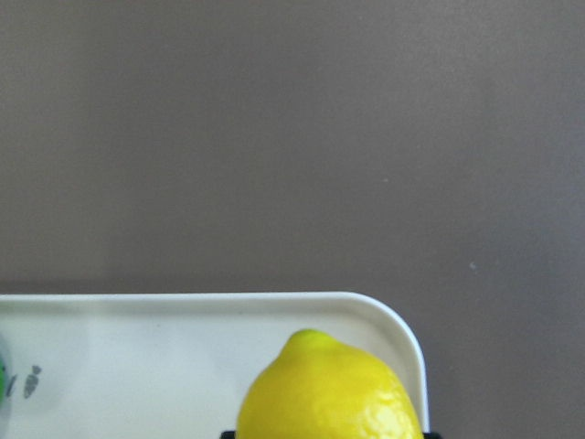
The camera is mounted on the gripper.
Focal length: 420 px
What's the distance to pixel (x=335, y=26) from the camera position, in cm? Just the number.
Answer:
22
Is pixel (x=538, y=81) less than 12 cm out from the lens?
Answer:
Nope
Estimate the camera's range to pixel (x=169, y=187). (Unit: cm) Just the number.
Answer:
22
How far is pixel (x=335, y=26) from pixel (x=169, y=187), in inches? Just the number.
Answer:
5
